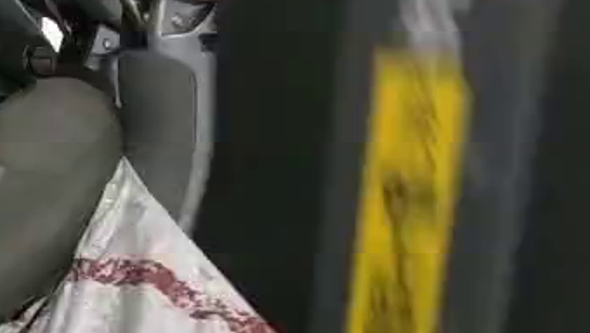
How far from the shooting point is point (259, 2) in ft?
0.600

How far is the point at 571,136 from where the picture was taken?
6.60 inches

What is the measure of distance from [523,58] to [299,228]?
0.219 feet

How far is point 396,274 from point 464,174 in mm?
30

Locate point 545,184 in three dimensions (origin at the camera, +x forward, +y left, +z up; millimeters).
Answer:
(172, -52, -3)

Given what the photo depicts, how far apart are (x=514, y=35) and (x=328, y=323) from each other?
0.276 feet

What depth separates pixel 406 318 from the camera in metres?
0.191

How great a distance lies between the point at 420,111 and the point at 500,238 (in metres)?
0.033

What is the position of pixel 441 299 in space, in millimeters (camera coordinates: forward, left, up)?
(187, -33, -30)

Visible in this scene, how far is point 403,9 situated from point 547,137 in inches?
1.59

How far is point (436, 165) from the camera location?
179 millimetres

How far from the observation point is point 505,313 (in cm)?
18.2

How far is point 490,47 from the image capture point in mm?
168

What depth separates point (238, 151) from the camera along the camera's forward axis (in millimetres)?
195

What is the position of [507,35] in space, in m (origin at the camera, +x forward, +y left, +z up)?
(0.166, -0.044, 0.028)

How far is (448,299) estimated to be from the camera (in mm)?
186

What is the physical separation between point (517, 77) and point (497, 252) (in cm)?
4.0

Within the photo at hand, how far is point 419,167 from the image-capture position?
0.180 m
